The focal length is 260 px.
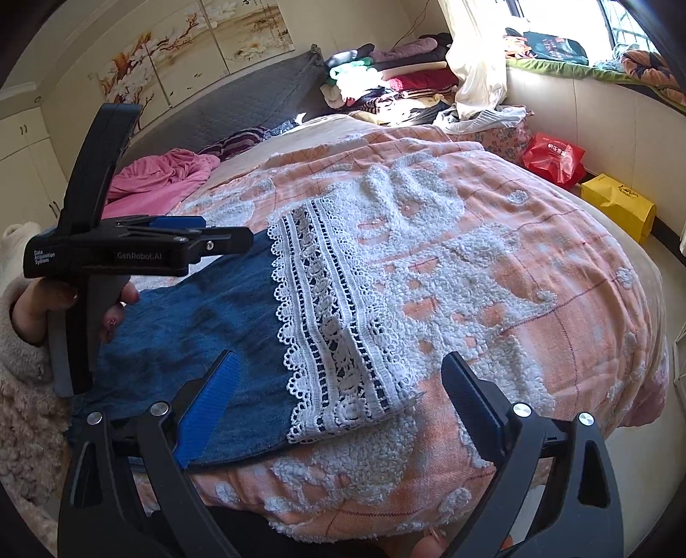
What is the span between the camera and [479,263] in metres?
0.17

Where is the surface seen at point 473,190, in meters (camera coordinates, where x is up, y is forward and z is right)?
(0.099, 0.244, 0.143)

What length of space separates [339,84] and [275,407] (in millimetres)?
1834

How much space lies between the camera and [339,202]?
293 mm

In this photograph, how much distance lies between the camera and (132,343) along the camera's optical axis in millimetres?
210

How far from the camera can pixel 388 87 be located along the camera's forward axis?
130.1 cm

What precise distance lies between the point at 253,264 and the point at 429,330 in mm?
157

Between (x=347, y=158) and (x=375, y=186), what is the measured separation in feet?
0.57

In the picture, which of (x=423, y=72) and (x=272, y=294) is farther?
(x=423, y=72)

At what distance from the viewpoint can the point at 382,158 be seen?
0.39 metres

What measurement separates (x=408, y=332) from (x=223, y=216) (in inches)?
16.05

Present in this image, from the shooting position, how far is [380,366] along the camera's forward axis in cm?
11.5

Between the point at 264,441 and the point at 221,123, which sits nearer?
the point at 264,441

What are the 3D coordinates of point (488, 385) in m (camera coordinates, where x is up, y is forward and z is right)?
(-0.036, 0.076, 0.052)

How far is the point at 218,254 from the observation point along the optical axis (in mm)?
161

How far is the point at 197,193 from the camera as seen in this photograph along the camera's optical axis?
2.974 ft

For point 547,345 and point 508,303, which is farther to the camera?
point 508,303

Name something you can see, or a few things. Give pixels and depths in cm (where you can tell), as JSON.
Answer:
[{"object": "pink garment", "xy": [159, 176], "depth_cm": 86.3}, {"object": "lace hem", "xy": [343, 344]}]
